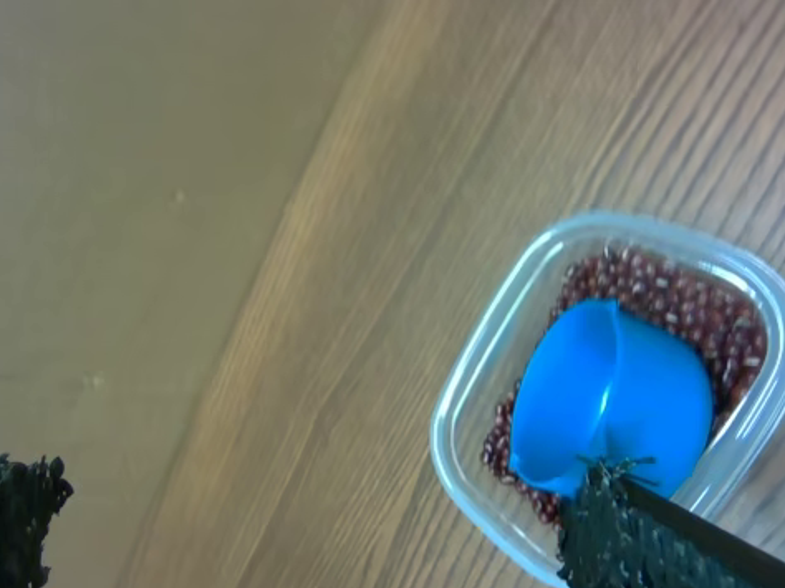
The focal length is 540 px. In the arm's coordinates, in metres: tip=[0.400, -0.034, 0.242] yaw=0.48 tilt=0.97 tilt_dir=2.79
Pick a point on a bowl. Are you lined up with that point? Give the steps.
Bowl: pixel (496, 353)
Spot straight below the gripper: (599, 455)
Error right in the picture ≈ -0.058 m
Error up in the picture ≈ 0.046 m
Picture right, in the arm's axes = (cos(yaw), sin(yaw)) = (cos(0.48), sin(0.48)) = (0.887, 0.462)
Picture up, in the arm's axes = (-sin(yaw), cos(yaw)) = (-0.462, 0.887)
Move = error right · picture right + error up · picture up = -0.058 · (0.887, 0.462) + 0.046 · (-0.462, 0.887) = (-0.073, 0.014) m
Goal = tip + move = (0.400, -0.034) + (-0.073, 0.014) = (0.327, -0.020) m
Distance to move = √((-0.073)² + 0.014²) = 0.074 m
Lined up (within 0.02 m)? 0.074 ≥ 0.02, so no
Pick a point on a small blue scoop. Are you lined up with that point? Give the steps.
Small blue scoop: pixel (613, 398)
Spot straight below the gripper: (599, 455)
Error right in the picture ≈ 0.007 m
Error up in the picture ≈ 0.021 m
Picture right, in the arm's axes = (cos(yaw), sin(yaw)) = (cos(0.48), sin(0.48)) = (0.887, 0.462)
Picture up, in the arm's axes = (-sin(yaw), cos(yaw)) = (-0.462, 0.887)
Move = error right · picture right + error up · picture up = 0.007 · (0.887, 0.462) + 0.021 · (-0.462, 0.887) = (-0.003, 0.022) m
Goal = tip + move = (0.400, -0.034) + (-0.003, 0.022) = (0.397, -0.012) m
Distance to move = √((-0.003)² + 0.022²) = 0.022 m
Lined up (within 0.02 m)? 0.022 ≥ 0.02, so no
